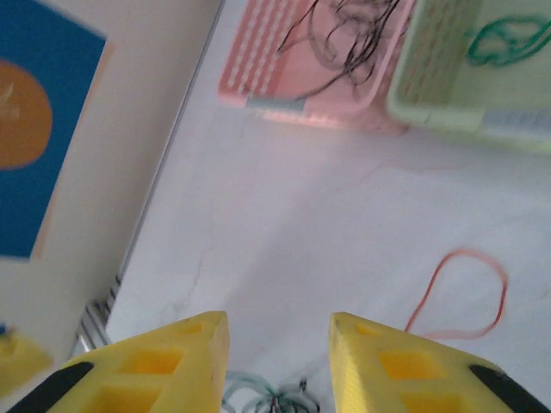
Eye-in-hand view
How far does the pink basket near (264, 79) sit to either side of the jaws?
1.7 cm left

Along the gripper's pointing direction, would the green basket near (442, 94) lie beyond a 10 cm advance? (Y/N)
Y

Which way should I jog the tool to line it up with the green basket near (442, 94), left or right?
right

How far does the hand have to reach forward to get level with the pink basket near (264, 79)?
37.9 cm

